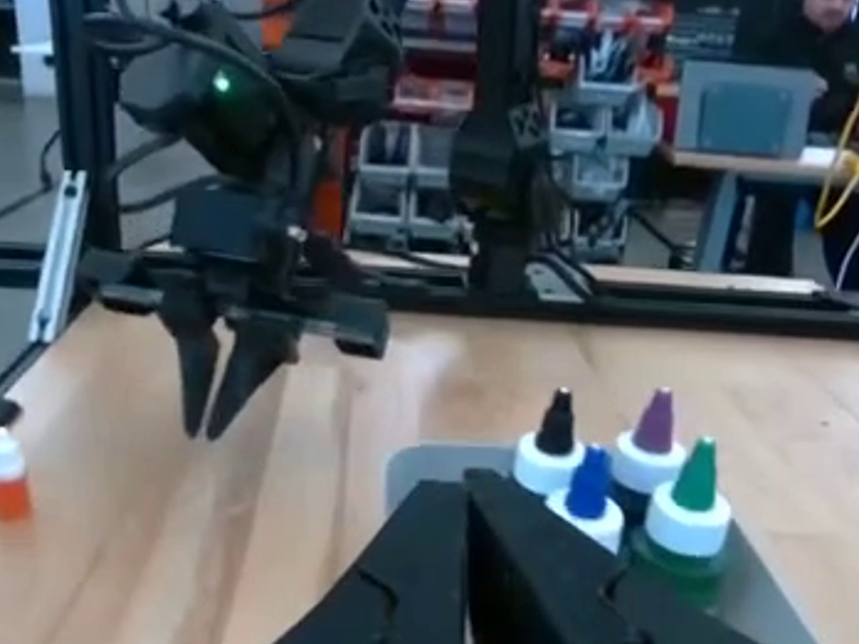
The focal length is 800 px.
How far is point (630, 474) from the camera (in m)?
0.312
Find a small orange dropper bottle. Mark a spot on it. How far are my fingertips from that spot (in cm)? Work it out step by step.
Where the fingertips would meet: at (462, 496), depth ≈ 10.9 cm
Small orange dropper bottle: at (3, 455), depth ≈ 40.0 cm
Ahead = object depth - fingertip depth = 40.0 - 10.9 = 29.1 cm
Right of the fingertips ≈ -20.2 cm
Down from the fingertips ≈ 2.9 cm
Total distance = sqrt(ahead^2 + right^2 + down^2) = sqrt(29.1^2 + (-20.2)^2 + 2.9^2) = 35.5 cm
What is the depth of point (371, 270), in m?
0.756
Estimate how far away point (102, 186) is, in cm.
68.0
